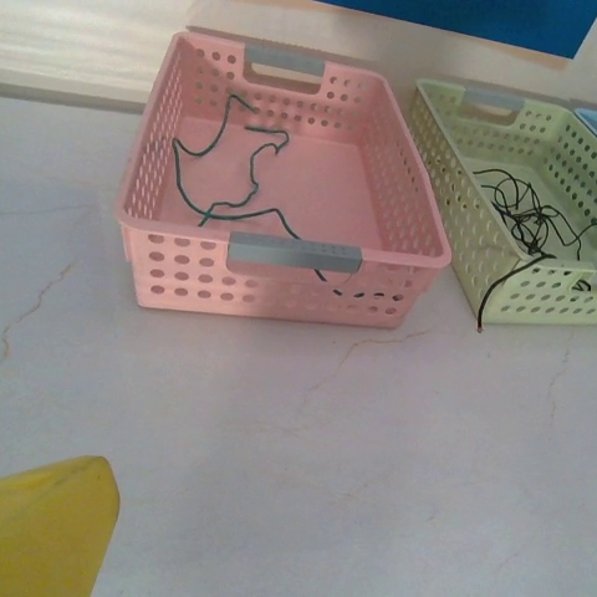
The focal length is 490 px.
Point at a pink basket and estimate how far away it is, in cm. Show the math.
Position in the image: (279, 280)
Edge pixels: (129, 166), (434, 195)
Span in the image = √((434 − 129)² + (195 − 166)²) = 306 px
True span ≈ 21.1 cm
Distance = focal length × true span ÷ span in the image = 490 × 21.1 ÷ 306 = 33.8 cm
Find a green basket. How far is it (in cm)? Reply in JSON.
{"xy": [564, 299], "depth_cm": 39.5}
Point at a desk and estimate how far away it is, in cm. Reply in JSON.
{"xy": [327, 423], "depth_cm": 30.9}
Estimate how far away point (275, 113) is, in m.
0.51
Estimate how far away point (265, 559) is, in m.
0.25
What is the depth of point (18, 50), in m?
0.46
